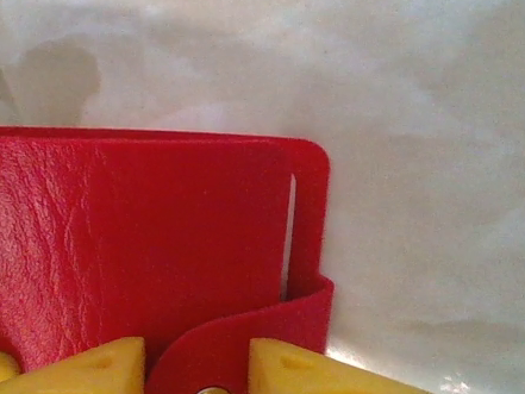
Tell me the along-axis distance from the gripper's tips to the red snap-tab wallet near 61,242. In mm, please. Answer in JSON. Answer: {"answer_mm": 7}
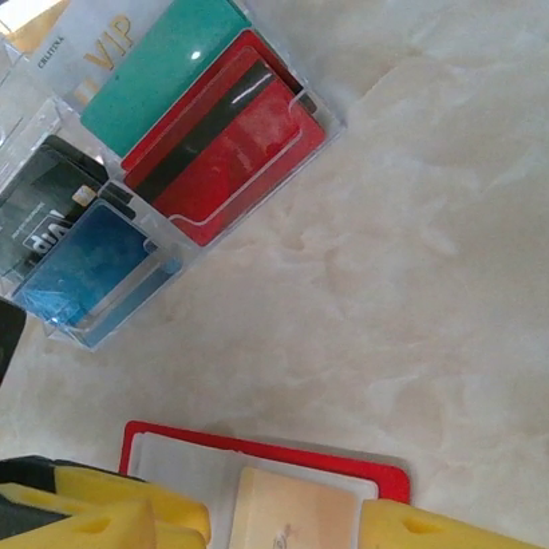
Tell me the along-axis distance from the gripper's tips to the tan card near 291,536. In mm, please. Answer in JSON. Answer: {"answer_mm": 88}
